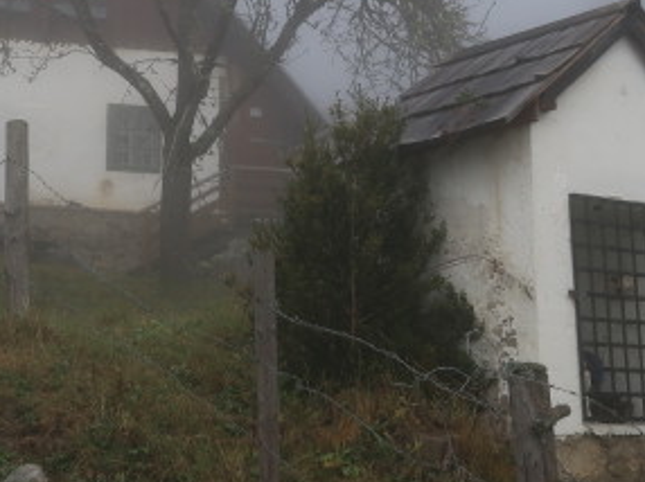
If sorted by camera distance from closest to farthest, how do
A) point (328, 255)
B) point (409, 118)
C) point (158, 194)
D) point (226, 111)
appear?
point (328, 255)
point (409, 118)
point (226, 111)
point (158, 194)

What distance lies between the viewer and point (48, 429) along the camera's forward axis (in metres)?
8.92

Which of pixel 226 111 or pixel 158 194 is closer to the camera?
pixel 226 111

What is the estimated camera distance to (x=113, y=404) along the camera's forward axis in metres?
9.28

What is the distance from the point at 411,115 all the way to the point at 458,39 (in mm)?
9245

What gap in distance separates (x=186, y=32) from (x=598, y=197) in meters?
12.1

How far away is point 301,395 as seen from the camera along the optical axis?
10262 millimetres

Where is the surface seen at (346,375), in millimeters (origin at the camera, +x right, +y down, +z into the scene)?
(178, 1028, 10398)

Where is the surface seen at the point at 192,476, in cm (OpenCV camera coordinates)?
(-81, 147, 841)

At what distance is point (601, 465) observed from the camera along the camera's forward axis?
10927 mm

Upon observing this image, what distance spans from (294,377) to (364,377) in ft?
2.48

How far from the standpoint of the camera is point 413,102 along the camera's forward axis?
1274 cm

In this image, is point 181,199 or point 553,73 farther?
point 181,199

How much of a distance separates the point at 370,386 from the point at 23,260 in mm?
3157

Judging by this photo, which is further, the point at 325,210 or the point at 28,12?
the point at 28,12

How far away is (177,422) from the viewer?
9.23 m

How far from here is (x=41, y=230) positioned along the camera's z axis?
24.2m

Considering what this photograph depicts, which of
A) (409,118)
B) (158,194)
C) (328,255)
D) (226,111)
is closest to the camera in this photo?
(328,255)

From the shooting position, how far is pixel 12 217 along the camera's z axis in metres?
11.2

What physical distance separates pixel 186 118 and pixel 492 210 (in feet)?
37.1

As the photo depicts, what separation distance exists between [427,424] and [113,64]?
13.3m

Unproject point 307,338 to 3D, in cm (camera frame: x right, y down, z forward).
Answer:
(-12, 75, 1039)

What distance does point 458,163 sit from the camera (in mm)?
11560
